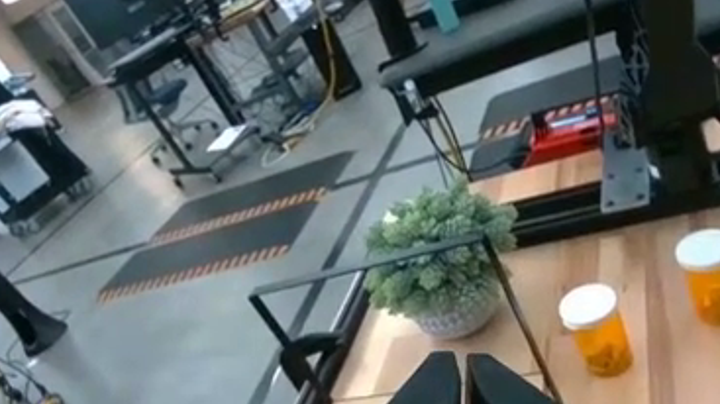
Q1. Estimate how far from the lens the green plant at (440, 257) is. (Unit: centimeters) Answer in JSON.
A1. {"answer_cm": 55.9}

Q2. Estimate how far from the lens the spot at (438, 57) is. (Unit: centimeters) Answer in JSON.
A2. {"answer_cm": 93.6}

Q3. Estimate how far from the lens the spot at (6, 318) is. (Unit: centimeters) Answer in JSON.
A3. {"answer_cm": 354.1}

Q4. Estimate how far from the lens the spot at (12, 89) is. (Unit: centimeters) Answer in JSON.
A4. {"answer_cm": 516.2}

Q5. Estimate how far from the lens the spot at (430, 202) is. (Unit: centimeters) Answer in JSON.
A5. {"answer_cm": 59.4}

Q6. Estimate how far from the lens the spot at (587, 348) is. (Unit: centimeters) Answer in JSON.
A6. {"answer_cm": 48.2}

